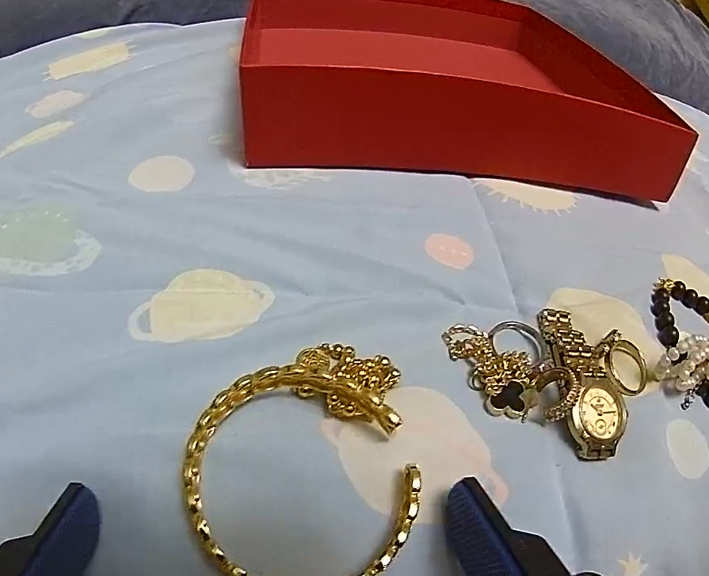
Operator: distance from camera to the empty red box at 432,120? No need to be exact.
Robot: 8 inches
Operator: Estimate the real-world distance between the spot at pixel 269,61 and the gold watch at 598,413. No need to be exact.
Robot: 12 inches
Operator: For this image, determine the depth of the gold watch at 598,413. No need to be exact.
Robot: 5 inches
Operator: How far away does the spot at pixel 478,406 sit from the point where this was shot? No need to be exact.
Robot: 5 inches
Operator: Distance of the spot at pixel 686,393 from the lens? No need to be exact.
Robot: 6 inches
